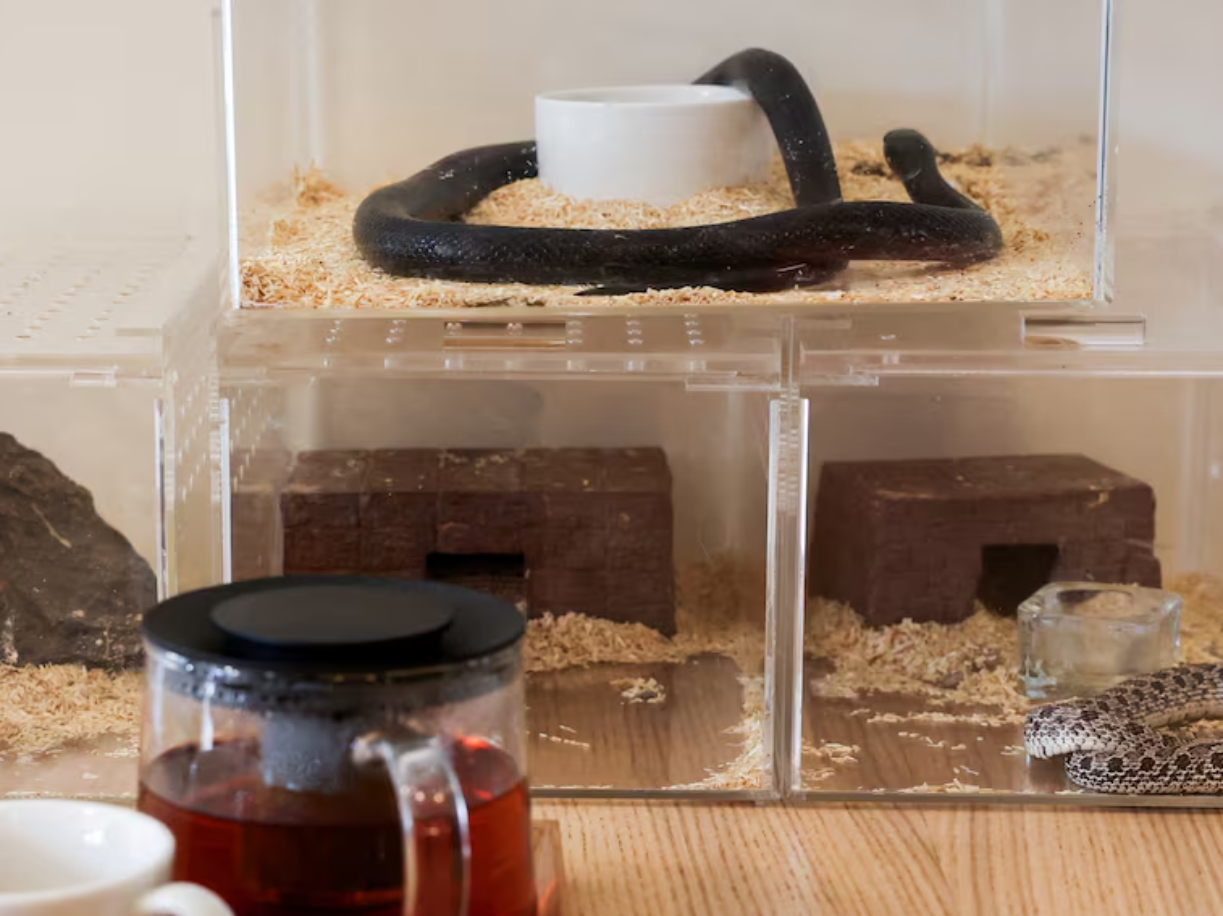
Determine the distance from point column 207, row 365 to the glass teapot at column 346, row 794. approximately 35.1 centimetres
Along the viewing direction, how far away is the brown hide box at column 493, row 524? approximately 124.6 centimetres
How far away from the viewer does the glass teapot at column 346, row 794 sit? approximately 93.1 centimetres
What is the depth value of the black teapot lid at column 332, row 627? approximately 94.1 centimetres
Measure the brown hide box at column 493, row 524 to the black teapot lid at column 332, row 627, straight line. approximately 31.2 centimetres
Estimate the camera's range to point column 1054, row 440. approximately 129.4 centimetres
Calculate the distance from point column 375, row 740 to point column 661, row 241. approximately 31.7 centimetres
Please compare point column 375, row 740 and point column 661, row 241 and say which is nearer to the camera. point column 375, row 740
